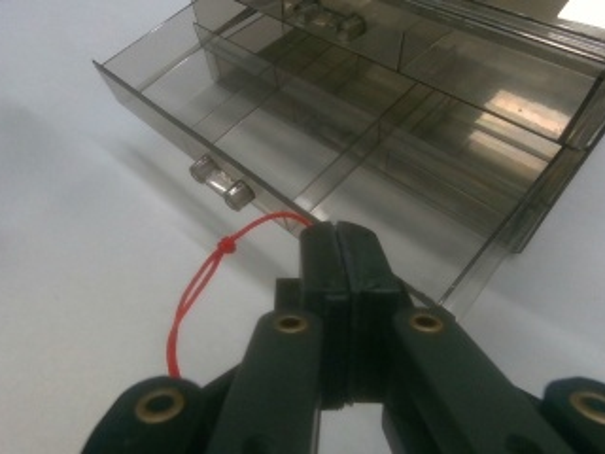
**Work out how far the surface at (420, 226) is from the camera's viewpoint. Answer in a sentence.**
From where the picture was taken, the surface at (420, 226) is about 222 mm away.

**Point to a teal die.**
I don't see any teal die in this image.

